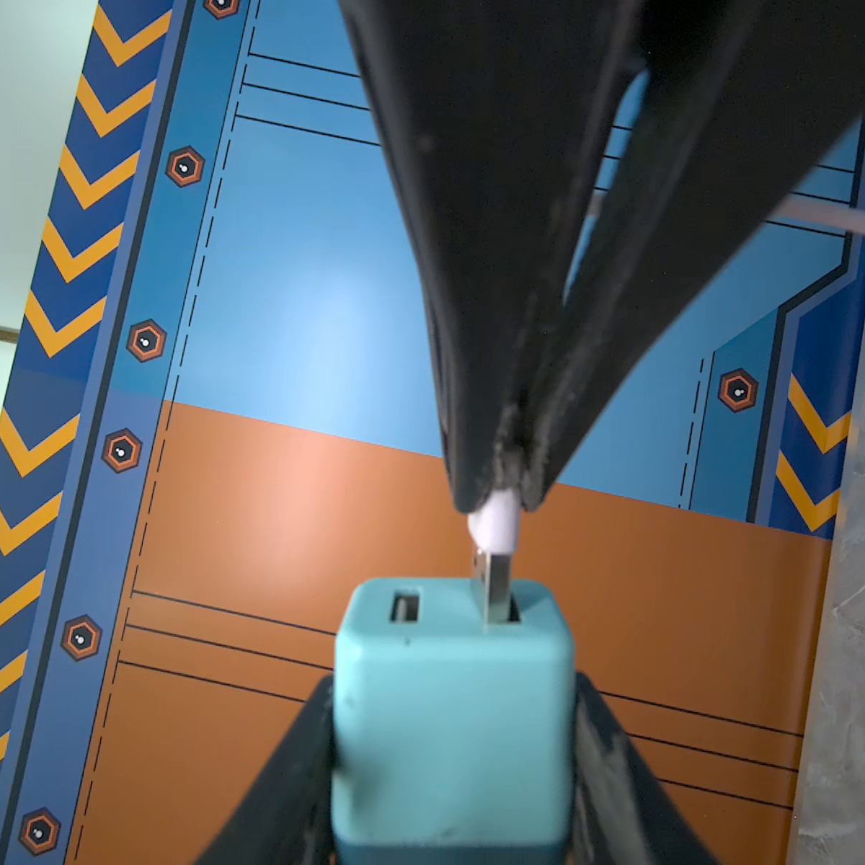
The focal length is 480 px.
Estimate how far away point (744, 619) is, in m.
0.54
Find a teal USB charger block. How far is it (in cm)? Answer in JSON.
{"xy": [454, 692], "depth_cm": 7.5}
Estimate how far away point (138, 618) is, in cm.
53.6
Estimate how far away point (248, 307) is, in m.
0.56
